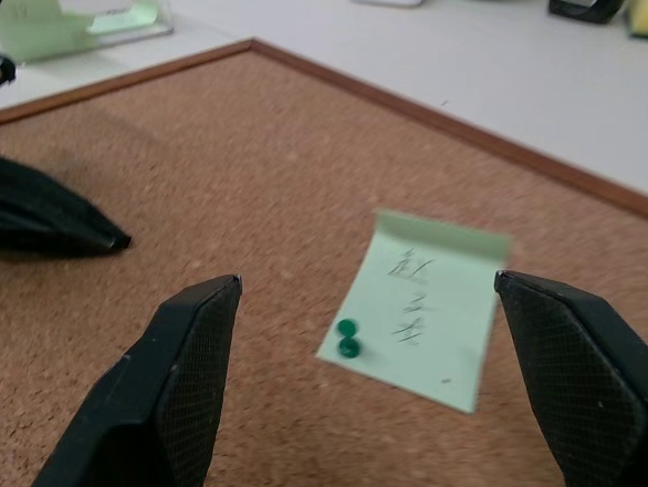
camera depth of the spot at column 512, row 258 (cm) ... 17.7
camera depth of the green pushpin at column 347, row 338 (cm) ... 14.4
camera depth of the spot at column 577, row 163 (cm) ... 25.1
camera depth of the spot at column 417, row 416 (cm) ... 12.7
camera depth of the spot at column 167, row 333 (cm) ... 7.1
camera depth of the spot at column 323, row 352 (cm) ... 14.3
